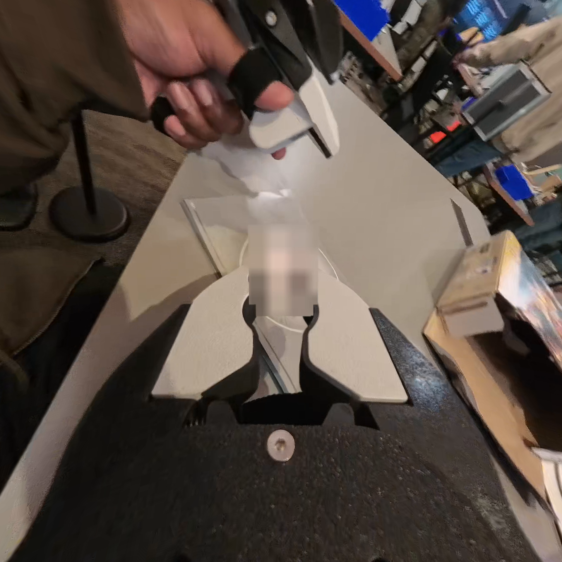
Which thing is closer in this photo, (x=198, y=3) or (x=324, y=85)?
(x=198, y=3)

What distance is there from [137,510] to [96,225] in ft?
3.65

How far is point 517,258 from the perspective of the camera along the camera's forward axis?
0.41 metres

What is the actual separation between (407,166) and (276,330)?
529 millimetres

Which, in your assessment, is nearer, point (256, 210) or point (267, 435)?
point (267, 435)

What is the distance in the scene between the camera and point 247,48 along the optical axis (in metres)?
0.15

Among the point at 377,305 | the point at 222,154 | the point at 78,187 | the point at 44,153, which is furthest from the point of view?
the point at 78,187

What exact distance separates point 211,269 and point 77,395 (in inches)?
4.18

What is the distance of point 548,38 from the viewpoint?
1.37m

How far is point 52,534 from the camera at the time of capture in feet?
0.14

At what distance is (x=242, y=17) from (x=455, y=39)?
7.429ft

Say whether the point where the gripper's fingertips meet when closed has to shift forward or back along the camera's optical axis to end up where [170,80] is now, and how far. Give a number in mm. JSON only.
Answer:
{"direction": "forward", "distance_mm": 31}

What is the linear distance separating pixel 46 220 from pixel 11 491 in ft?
3.51

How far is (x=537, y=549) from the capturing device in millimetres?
270

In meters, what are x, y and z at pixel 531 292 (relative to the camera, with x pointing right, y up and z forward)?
(0.391, -0.018, 0.368)

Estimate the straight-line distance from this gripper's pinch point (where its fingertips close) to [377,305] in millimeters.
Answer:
184

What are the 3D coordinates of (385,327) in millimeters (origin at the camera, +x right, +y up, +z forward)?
(38, -17, 86)

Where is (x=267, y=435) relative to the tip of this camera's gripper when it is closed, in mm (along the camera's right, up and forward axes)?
(-3, -42, -93)

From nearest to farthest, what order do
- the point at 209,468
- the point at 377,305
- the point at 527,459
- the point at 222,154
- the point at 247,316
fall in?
the point at 209,468 → the point at 247,316 → the point at 222,154 → the point at 377,305 → the point at 527,459

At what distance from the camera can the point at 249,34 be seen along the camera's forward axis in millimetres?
157

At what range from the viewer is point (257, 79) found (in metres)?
0.15

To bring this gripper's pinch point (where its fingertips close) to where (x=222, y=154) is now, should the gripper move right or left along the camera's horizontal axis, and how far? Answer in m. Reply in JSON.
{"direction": "left", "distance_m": 0.059}

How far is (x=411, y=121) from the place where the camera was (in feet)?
5.76

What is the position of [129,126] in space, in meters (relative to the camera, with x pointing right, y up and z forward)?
(-0.750, 0.765, 1.166)

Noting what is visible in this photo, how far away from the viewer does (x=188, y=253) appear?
0.18 metres

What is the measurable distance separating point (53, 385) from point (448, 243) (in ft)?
2.12

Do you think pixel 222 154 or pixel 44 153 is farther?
pixel 222 154
